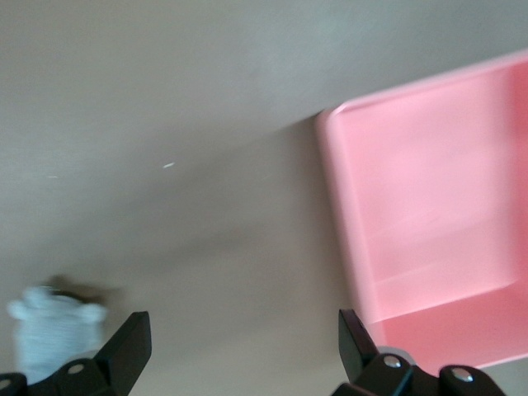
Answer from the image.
> move needed by the fingertips to reach the pink bin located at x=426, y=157, gripper frame
Answer in centimetres. Round it. Say it as you would aloud.
right: twenty-one centimetres, up: eight centimetres and forward: twenty-three centimetres
> How much left-right adjustment before the fingers are lined up with the plush toy? Answer in centimetres. Round it. Say it as you would aloud.
left: twenty-four centimetres
> What's the distance to the plush toy from the camera position? Answer in centimetres. Round it. Say it as you would aloud.
thirty-nine centimetres
